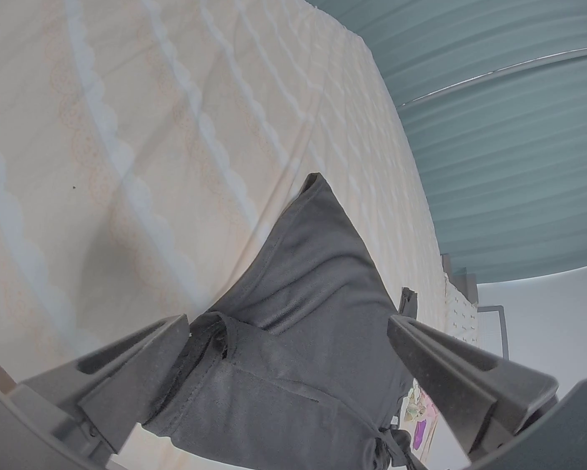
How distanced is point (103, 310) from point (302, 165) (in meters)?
0.237

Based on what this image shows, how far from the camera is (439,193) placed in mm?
1435

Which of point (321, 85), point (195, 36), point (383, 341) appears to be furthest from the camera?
point (383, 341)

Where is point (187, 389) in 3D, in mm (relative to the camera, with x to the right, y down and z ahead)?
(-69, 105, 120)

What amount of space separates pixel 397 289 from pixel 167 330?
50.7 centimetres

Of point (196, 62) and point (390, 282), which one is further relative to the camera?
point (390, 282)

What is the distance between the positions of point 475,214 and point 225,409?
1.912m

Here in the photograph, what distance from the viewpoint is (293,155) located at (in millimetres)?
242

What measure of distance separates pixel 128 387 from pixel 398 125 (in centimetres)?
116.9

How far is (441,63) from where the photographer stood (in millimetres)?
953

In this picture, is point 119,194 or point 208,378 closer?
point 119,194

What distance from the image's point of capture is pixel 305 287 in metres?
0.224

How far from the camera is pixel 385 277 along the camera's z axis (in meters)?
0.421

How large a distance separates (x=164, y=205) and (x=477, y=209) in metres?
1.912

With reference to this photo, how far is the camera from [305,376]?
0.682 ft

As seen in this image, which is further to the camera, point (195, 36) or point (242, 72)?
point (242, 72)

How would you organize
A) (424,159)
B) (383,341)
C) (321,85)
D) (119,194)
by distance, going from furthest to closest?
(424,159), (383,341), (321,85), (119,194)

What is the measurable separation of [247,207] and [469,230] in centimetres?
192.9

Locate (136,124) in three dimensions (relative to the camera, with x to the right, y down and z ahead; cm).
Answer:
(-11.0, -7.5, 11.8)

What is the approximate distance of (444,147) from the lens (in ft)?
4.067

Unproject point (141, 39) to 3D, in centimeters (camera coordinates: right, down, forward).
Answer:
(-12.8, -16.2, 11.3)

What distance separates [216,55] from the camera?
17.4cm

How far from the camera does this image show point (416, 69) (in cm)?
105.5
